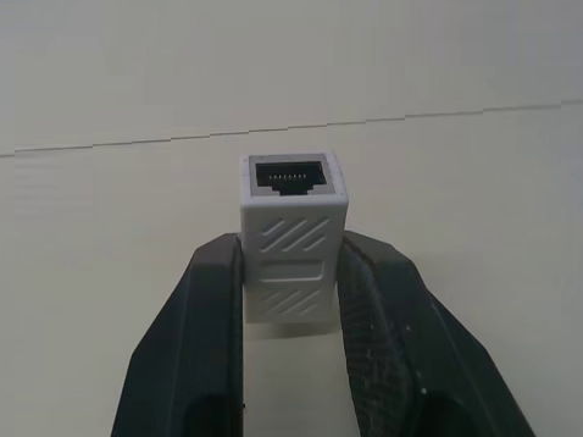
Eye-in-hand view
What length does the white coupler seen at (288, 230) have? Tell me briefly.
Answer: It measures roughly 3.7 centimeters.
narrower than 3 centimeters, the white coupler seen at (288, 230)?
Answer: yes
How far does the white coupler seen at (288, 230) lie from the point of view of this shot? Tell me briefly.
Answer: The white coupler seen at (288, 230) sits about 9.2 centimeters away.
